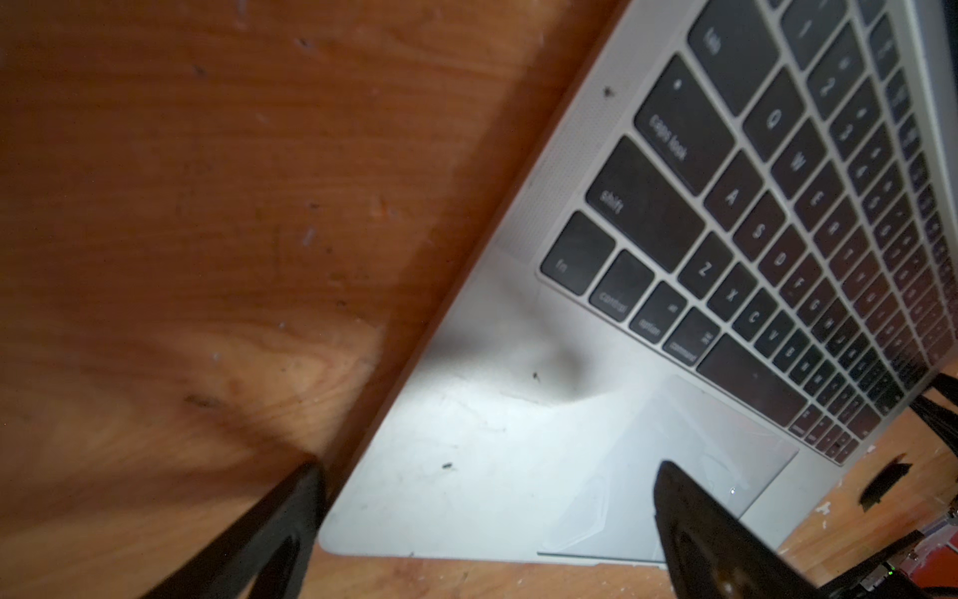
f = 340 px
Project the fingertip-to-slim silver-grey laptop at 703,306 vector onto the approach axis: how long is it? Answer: 1.3 inches
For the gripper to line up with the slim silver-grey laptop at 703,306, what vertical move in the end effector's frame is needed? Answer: up 1.3 inches
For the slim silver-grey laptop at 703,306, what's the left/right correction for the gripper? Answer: right 2.8 inches
